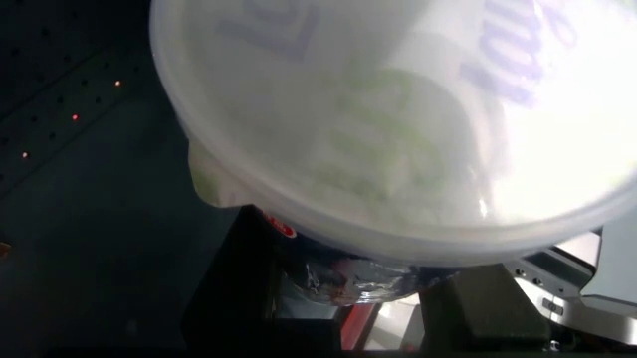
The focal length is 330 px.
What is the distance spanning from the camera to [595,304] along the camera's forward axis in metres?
0.429

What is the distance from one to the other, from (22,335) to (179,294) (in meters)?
0.105

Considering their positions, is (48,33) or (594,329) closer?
(48,33)

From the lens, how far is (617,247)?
1.500ft

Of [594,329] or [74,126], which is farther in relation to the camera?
[594,329]

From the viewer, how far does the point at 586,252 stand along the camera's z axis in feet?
1.454

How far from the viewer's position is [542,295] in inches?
16.77

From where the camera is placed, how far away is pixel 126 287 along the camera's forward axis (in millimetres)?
249

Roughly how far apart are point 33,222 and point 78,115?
0.097 metres

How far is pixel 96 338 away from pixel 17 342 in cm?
4.9

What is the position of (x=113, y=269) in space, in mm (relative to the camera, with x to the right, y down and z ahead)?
(-157, 65, 253)

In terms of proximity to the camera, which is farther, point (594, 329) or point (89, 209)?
point (594, 329)

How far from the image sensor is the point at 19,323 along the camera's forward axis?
231 millimetres

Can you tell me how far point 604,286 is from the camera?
0.441 m

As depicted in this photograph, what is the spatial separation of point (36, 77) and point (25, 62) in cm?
1.3

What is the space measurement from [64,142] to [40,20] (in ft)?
0.329

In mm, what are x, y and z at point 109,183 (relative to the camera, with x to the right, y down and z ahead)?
(-177, -2, 280)

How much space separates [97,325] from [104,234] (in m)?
0.069

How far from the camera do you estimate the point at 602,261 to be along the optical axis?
0.450 meters

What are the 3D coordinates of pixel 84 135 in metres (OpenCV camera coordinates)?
(-0.211, -0.045, 0.295)

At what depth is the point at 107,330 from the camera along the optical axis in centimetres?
23.6
